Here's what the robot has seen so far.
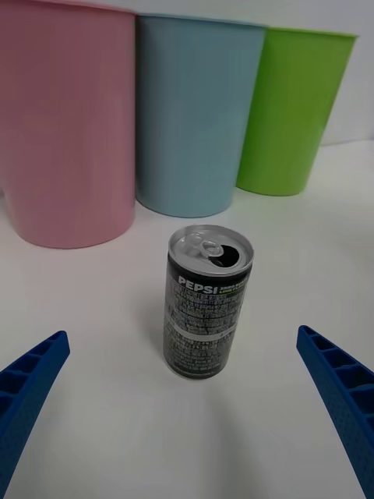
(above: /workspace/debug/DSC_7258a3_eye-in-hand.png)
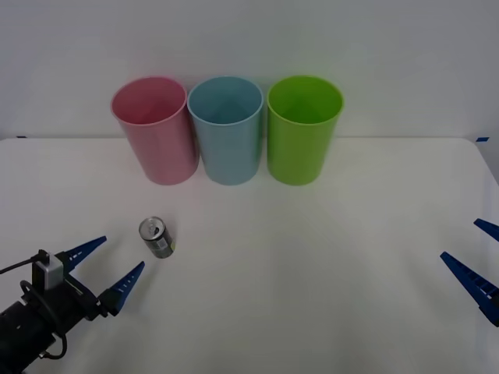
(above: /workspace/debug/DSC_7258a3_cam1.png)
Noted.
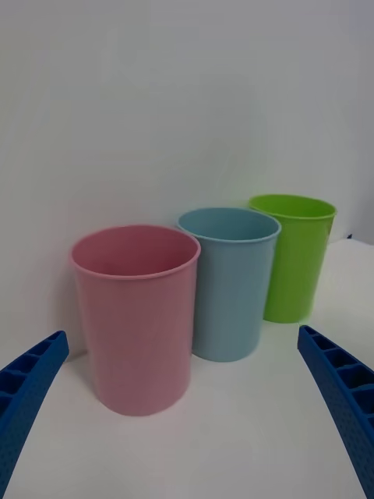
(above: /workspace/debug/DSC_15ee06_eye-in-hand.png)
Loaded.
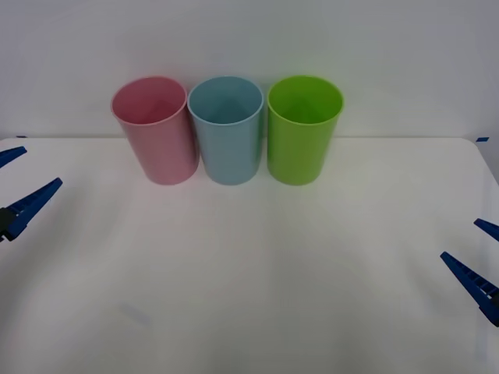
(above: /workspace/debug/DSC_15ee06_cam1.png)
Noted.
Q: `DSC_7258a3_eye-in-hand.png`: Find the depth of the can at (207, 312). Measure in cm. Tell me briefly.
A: Its depth is about 18.3 centimetres.
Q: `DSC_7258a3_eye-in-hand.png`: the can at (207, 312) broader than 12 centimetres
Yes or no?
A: No
